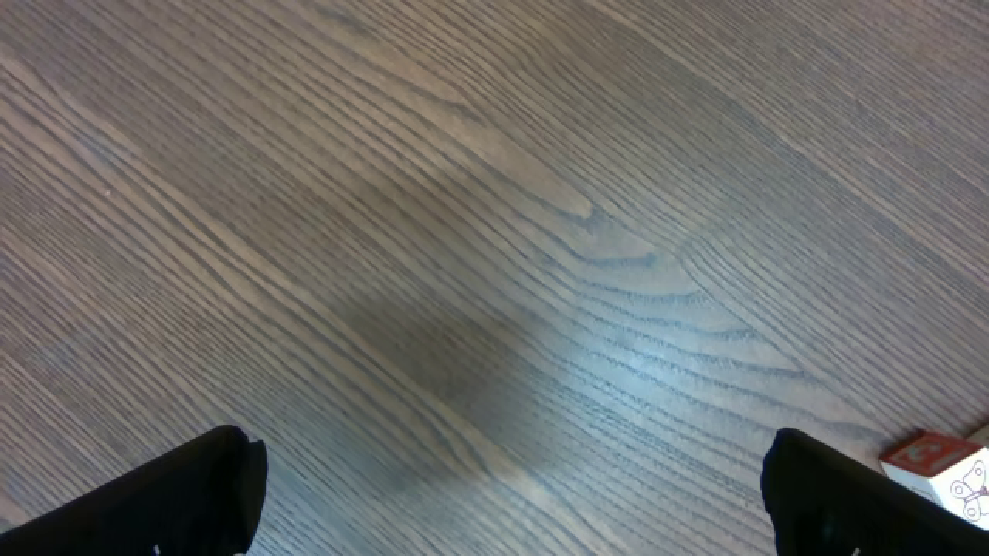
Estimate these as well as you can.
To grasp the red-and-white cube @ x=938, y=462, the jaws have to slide right.
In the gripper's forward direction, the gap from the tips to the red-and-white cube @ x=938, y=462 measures 3.7 in.
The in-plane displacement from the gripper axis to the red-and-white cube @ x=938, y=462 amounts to 7.9 in to the right and 4.0 in down.
